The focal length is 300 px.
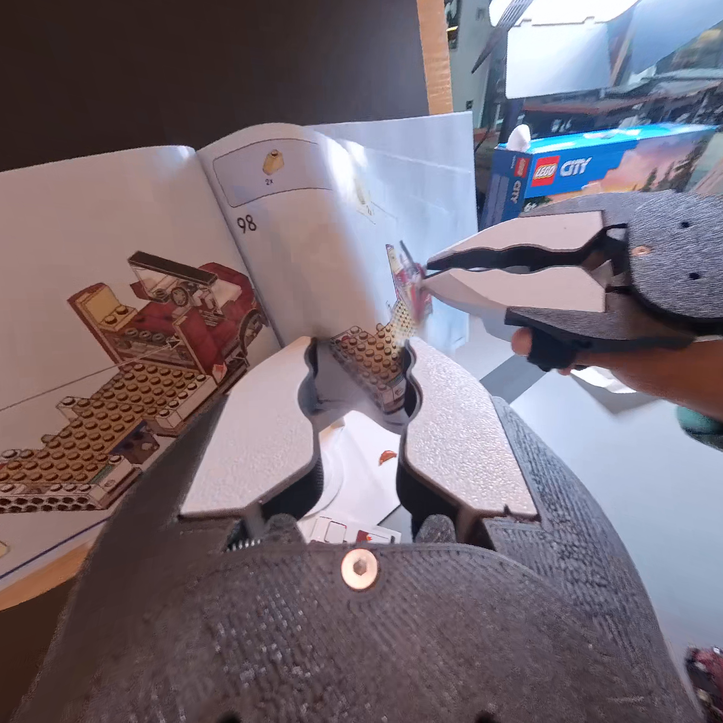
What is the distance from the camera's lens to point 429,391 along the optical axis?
9.6 centimetres

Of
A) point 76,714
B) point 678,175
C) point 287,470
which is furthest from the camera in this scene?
point 678,175

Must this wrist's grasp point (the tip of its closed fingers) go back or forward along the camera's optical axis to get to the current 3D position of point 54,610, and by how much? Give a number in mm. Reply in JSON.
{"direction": "forward", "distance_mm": 103}

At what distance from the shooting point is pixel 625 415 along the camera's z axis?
0.346m

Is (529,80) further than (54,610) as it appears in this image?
Yes

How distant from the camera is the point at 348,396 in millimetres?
147

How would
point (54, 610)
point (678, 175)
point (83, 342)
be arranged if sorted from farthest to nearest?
point (678, 175), point (54, 610), point (83, 342)

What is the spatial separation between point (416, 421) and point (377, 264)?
0.082 meters

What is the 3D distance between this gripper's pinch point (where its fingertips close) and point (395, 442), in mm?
218

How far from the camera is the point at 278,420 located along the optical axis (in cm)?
8.4

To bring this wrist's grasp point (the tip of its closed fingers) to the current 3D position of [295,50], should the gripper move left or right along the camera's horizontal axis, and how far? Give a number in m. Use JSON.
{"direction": "left", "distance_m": 0.028}

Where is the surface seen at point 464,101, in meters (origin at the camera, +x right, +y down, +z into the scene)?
(0.567, -1.426, 1.664)

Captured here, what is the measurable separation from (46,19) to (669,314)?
0.244 metres

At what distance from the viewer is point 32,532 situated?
119 mm

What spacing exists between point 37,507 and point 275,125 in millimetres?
171

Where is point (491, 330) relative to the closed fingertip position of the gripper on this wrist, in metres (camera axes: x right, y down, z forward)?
(0.085, -0.011, 0.053)

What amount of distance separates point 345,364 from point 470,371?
1.038 feet

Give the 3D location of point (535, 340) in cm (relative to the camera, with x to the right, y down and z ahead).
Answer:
(9.3, -1.1, 16.1)

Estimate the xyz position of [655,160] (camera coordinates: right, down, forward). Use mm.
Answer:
(378, -258, 391)

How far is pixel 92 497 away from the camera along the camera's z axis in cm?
12.6

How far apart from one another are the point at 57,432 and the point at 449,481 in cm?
14.2

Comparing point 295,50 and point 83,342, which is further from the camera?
point 295,50

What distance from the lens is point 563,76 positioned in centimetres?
39.5

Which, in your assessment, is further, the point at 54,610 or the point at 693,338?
the point at 54,610

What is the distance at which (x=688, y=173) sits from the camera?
414 millimetres

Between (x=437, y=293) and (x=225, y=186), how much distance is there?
0.123 m

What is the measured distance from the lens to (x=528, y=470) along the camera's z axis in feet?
0.232
